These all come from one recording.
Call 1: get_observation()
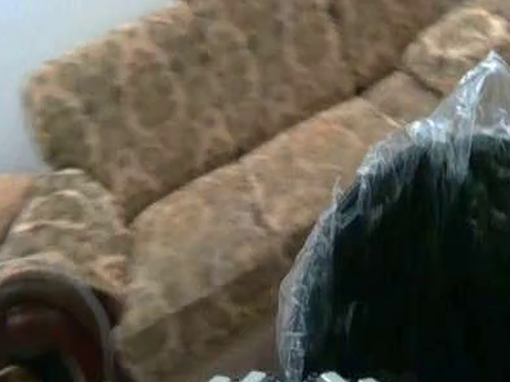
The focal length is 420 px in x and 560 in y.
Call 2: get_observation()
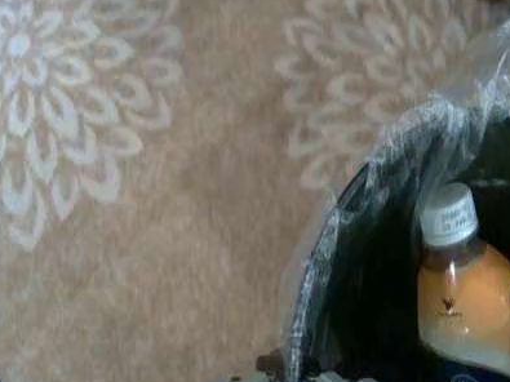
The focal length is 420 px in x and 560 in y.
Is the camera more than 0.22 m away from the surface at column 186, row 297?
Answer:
Yes
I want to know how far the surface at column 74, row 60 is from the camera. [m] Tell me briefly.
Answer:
Maybe 0.63 m.
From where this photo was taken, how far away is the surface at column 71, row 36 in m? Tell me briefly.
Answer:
Looks like 0.64 m.
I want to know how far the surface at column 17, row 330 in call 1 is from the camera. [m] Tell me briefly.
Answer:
1.27 m, roughly.
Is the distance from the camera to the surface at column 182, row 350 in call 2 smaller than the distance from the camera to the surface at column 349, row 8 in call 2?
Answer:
Yes
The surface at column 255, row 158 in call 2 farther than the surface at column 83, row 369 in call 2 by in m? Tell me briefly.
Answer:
Roughly 0.09 m farther from the camera.
